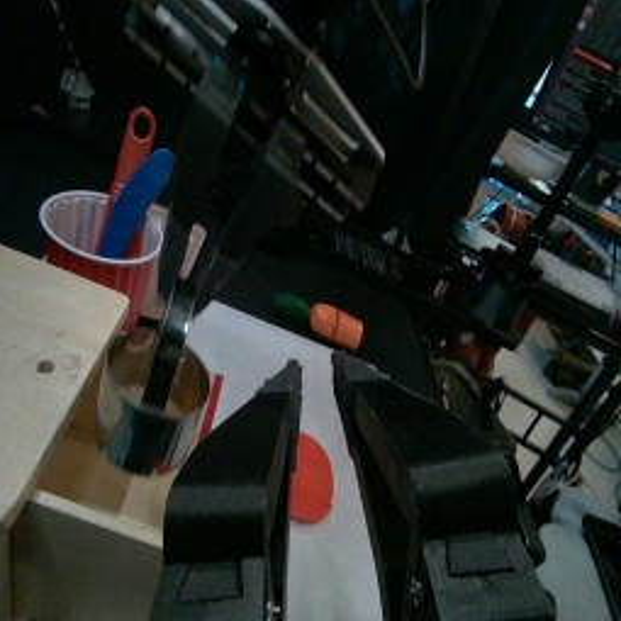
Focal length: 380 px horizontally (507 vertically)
Report the depth value at the red toy knife at (135,149).
A: 137.2 cm B: 16.0 cm C: 67.0 cm D: 32.8 cm
=> D
Give me the range from the camera to point (254,439).
A: 8.9 cm B: 5.2 cm
=> A
Camera-to-point (300,493) range?
A: 61.5 cm B: 32.3 cm C: 16.9 cm
=> B
The red toy knife at (135,149) and point (315,395): distance?
A: 25.4 cm B: 12.0 cm C: 113.9 cm D: 53.8 cm
=> A
Give me the range from the camera to point (315,395).
A: 21.3 cm B: 15.1 cm C: 30.1 cm D: 42.4 cm
=> D
From the camera, how far is point (10,298)?
A: 21.8 cm B: 6.6 cm C: 12.0 cm
=> A
